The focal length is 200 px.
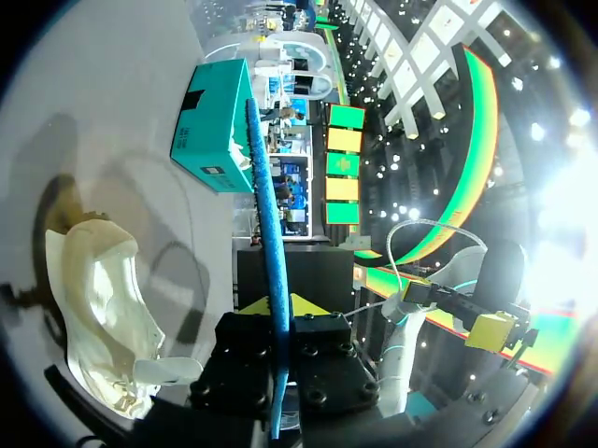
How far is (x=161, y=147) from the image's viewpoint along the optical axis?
31.2 cm

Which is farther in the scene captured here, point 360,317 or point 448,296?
point 360,317

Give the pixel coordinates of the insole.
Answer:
[274, 253]

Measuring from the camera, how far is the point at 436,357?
3.119 metres

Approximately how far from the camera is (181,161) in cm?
37.8

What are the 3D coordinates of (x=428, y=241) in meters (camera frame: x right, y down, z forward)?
(3.325, 0.437, 4.006)

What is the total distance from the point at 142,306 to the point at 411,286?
10.89 inches

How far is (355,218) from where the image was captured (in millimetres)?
6943

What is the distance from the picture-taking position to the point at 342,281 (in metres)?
2.228

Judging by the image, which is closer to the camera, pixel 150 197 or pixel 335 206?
pixel 150 197

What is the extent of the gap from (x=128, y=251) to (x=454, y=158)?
5307 millimetres

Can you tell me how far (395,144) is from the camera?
538.1 cm

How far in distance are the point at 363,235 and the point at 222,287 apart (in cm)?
680.2

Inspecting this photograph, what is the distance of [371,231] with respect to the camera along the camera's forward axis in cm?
674.8

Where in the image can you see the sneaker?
(98, 313)

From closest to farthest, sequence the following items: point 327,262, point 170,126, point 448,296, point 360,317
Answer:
point 448,296 < point 170,126 < point 327,262 < point 360,317

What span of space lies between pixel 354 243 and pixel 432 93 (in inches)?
211.57

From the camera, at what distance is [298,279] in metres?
2.128

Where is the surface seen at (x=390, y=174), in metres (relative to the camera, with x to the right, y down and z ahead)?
(3.170, -1.607, 5.743)
